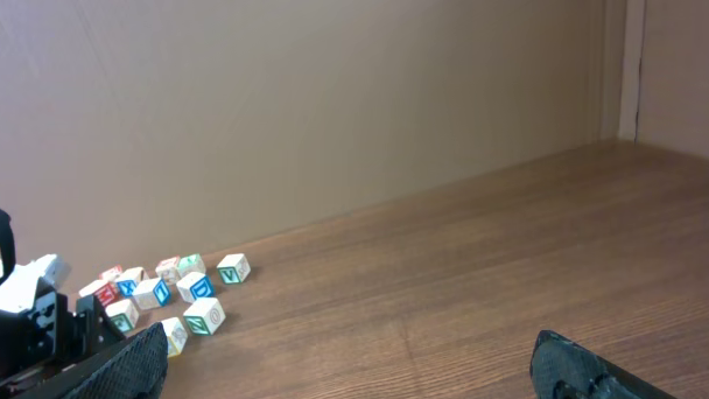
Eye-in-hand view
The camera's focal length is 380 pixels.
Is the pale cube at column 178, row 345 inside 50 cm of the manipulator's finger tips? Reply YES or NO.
YES

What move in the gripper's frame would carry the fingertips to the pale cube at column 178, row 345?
18.9 cm left / 23.8 cm down / 24.1 cm forward

